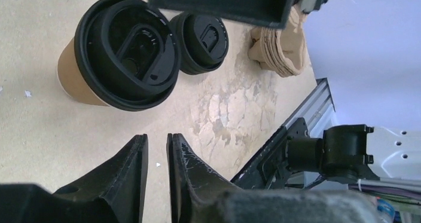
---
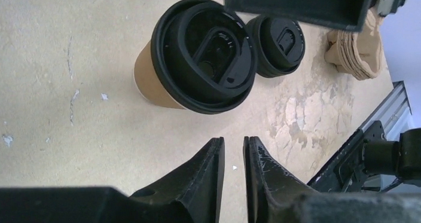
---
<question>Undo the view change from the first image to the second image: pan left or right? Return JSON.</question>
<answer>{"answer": "right"}</answer>
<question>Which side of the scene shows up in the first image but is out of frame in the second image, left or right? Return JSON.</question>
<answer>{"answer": "right"}</answer>
